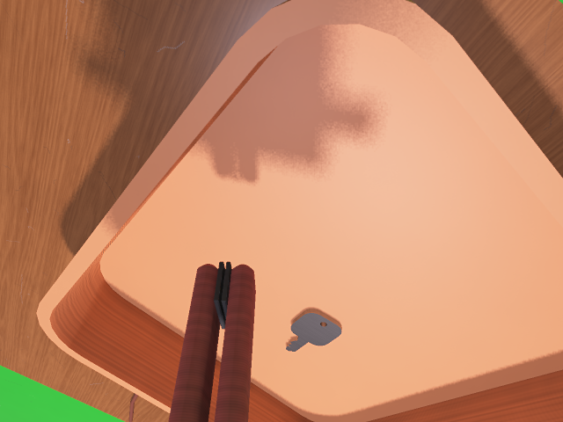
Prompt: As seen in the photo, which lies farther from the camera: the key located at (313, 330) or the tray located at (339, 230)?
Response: the key

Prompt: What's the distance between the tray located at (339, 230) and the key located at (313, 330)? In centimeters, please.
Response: 7 cm

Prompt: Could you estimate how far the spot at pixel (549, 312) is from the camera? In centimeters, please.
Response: 17 cm

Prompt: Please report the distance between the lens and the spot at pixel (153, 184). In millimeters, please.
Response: 116 mm

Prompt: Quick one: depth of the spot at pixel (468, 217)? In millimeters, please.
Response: 149 mm

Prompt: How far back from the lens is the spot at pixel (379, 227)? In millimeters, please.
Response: 160 mm

